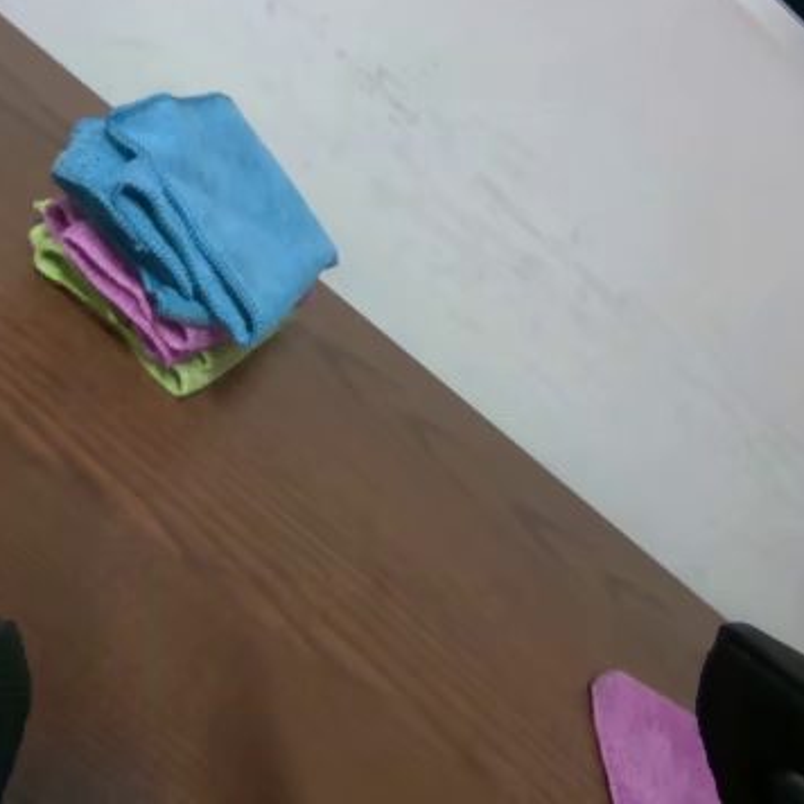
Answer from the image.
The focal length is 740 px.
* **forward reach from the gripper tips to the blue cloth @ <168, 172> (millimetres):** 284
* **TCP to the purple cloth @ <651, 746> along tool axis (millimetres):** 238
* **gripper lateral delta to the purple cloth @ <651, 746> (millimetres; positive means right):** +181
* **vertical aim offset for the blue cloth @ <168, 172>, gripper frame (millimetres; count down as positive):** -16
